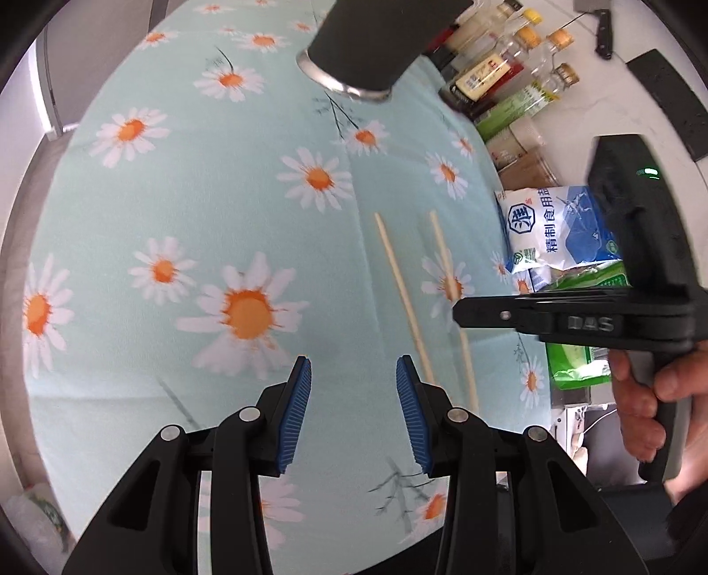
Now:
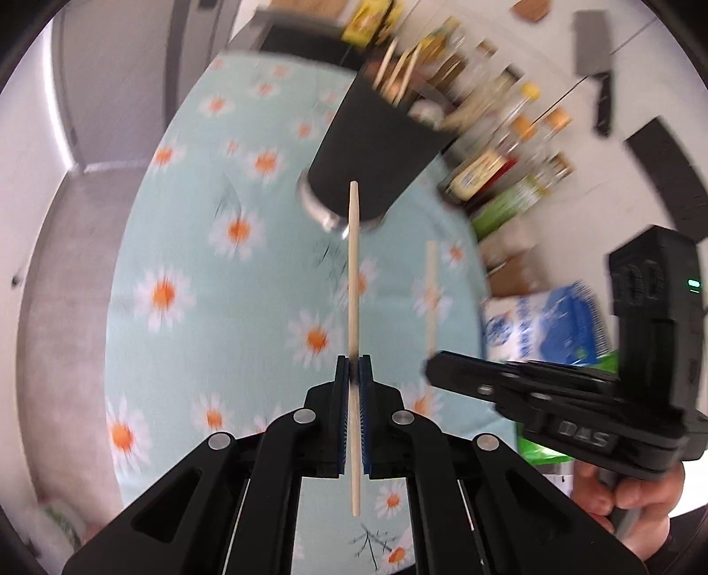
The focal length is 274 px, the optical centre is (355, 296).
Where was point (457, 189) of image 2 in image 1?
[462, 89]
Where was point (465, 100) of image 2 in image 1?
[465, 24]
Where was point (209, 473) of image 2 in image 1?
on the gripper
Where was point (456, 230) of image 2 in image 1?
[462, 127]
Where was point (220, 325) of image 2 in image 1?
[195, 155]
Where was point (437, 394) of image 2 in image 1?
[468, 274]
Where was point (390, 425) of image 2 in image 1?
on the gripper
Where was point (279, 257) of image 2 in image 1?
[276, 102]
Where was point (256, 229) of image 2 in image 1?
[252, 80]
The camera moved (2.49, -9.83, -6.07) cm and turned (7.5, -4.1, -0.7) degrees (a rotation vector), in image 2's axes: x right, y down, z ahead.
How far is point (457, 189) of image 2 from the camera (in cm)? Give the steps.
In image 1: (462, 89)
Lens distortion: too large to triangulate
Depth ≈ 38.7 cm
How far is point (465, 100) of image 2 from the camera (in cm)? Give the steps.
In image 1: (465, 24)
Lens distortion: too large to triangulate
Depth ≈ 38.5 cm
